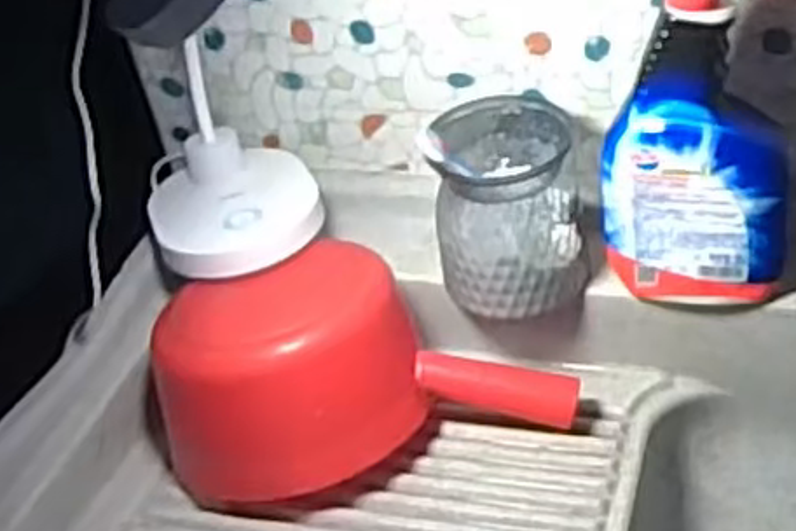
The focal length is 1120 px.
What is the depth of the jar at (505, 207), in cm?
78.4
